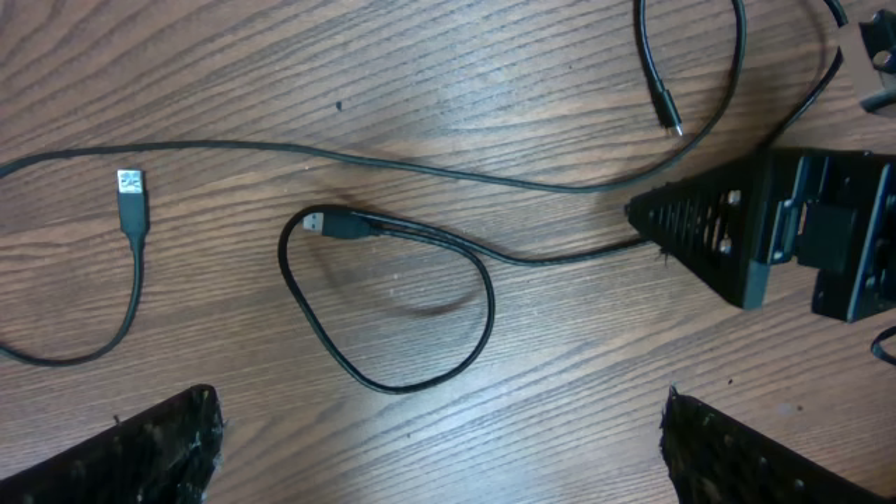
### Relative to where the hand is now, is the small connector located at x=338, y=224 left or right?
That's left.

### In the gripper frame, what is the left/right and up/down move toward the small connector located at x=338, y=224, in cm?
It's 6.8 centimeters left and 3.6 centimeters down in the gripper's frame.

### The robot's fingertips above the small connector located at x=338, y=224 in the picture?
No.

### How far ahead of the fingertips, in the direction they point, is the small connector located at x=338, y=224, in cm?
Approximately 18.8 centimeters.

